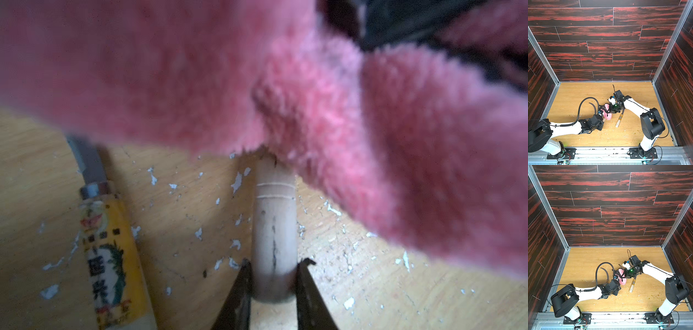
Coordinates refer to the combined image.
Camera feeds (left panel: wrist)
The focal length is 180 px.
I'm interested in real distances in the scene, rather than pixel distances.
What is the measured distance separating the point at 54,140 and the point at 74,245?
0.065 m

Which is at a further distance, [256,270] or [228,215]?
[228,215]

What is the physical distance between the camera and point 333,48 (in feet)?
0.183

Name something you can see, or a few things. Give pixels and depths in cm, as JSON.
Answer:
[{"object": "yellow label", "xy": [110, 251], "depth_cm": 9.8}, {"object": "pink fluffy rag", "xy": [314, 95], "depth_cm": 5.5}]

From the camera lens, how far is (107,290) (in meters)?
0.094

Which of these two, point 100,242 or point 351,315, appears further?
point 351,315

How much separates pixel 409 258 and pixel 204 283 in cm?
15.4

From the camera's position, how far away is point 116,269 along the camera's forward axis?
0.097 metres

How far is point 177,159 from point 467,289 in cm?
24.6

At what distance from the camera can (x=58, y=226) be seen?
114 millimetres

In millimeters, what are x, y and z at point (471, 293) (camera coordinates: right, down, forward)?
(163, 95, 149)

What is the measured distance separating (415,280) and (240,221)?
0.464 ft

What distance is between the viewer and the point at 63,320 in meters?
0.106

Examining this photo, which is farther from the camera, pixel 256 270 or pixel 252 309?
pixel 252 309

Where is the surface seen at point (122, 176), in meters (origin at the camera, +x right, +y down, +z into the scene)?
(-0.099, 0.006, 0.124)

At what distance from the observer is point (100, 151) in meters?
0.124

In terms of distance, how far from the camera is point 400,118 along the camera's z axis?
0.174ft

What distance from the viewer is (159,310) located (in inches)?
4.46
